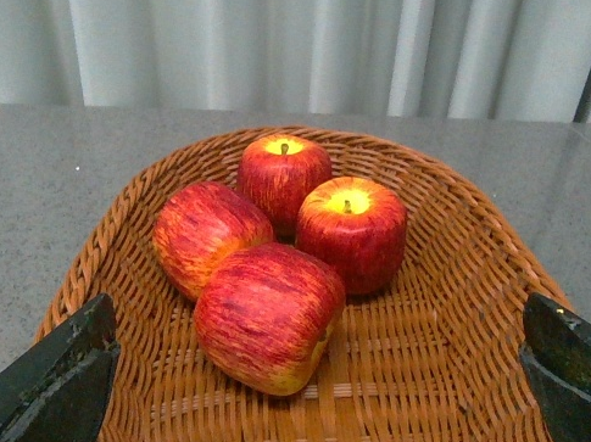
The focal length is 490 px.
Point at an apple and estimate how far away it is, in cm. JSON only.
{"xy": [269, 307], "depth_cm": 21.7}
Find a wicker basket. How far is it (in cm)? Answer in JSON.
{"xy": [418, 395], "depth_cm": 24.6}
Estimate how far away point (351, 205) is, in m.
0.29
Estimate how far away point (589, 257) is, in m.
0.37
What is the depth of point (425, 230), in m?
0.34
